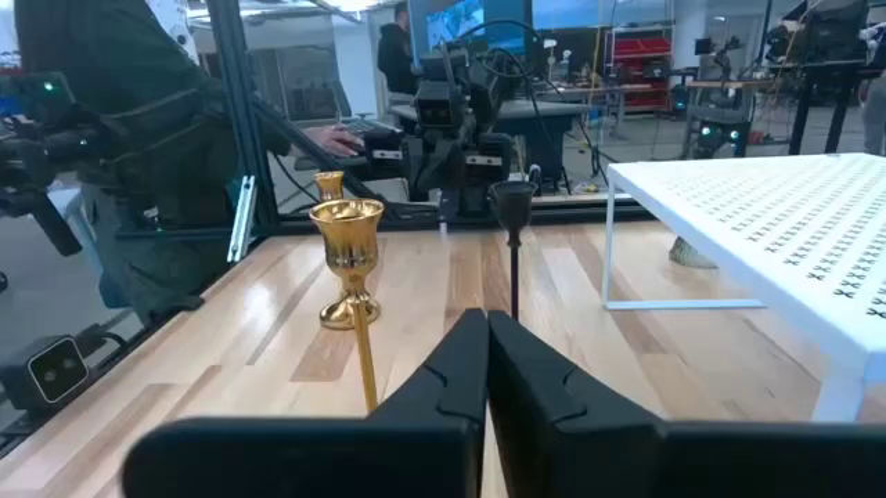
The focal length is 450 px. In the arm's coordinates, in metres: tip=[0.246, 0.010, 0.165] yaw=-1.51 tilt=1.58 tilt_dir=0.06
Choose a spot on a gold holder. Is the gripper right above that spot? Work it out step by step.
Gold holder: at (346, 219)
Spot straight below the gripper: below the picture
Error right in the picture ≈ -0.052 m
Error up in the picture ≈ 0.089 m
Picture right, in the arm's axes = (cos(yaw), sin(yaw)) = (cos(-1.51), sin(-1.51)) = (0.061, -0.998)
Picture up, in the arm's axes = (-sin(yaw), cos(yaw)) = (0.998, 0.061)
Move = error right × picture right + error up × picture up = -0.052 × (0.061, -0.998) + 0.089 × (0.998, 0.061) = (0.086, 0.057) m
New position = tip + move = (0.246, 0.010) + (0.086, 0.057) = (0.332, 0.067) m
Distance to move = √(0.086² + 0.057²) = 0.103 m
Lined up (within 0.02 m)? 0.103 ≥ 0.02, so no
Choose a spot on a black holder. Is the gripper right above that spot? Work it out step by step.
Black holder: at (512, 192)
Spot straight below the gripper: below the picture
Error right in the picture ≈ 0.037 m
Error up in the picture ≈ 0.209 m
Picture right, in the arm's axes = (cos(yaw), sin(yaw)) = (cos(-1.51), sin(-1.51)) = (0.061, -0.998)
Picture up, in the arm's axes = (-sin(yaw), cos(yaw)) = (0.998, 0.061)
Move = error right × picture right + error up × picture up = 0.037 × (0.061, -0.998) + 0.209 × (0.998, 0.061) = (0.211, -0.024) m
New position = tip + move = (0.246, 0.010) + (0.211, -0.024) = (0.457, -0.014) m
Distance to move = √(0.211² + (-0.024)²) = 0.212 m
Lined up (within 0.02 m)? 0.212 ≥ 0.02, so no
